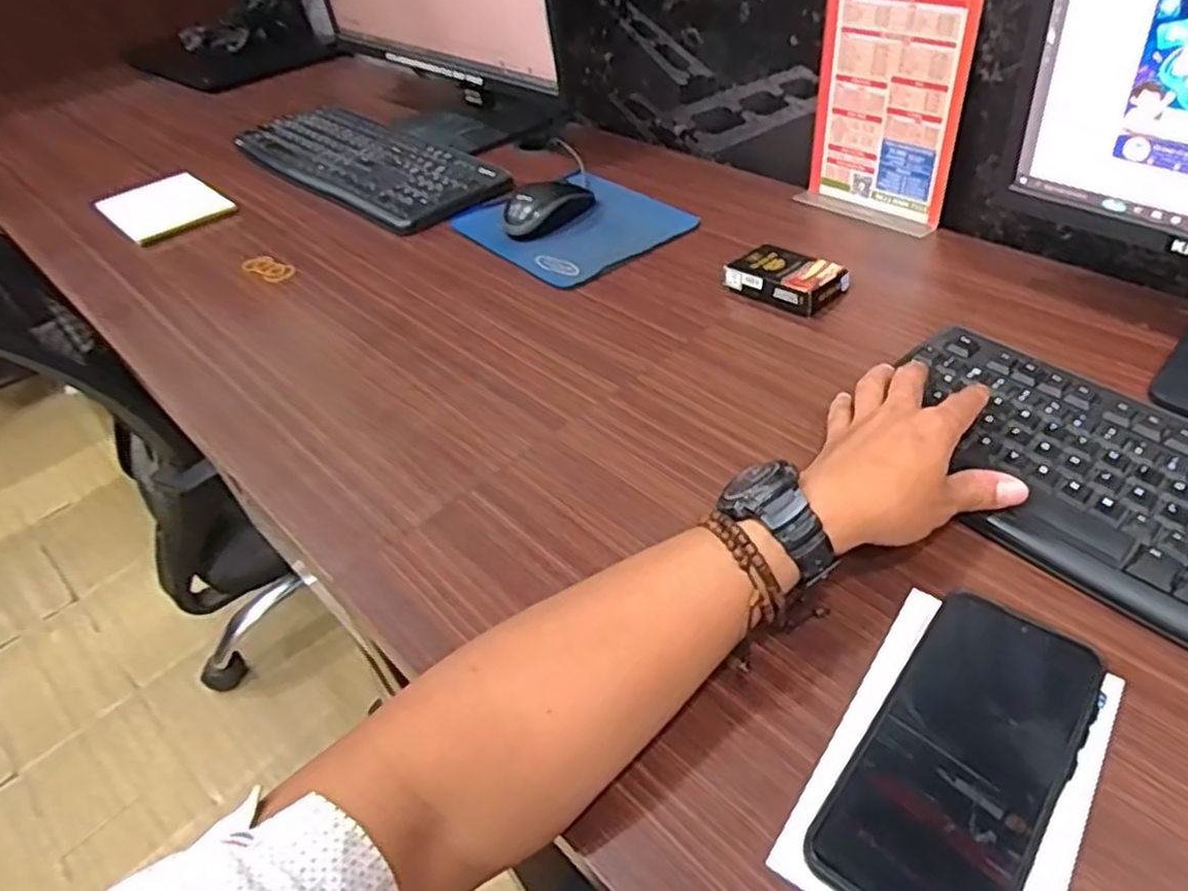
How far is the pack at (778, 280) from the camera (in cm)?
65.6
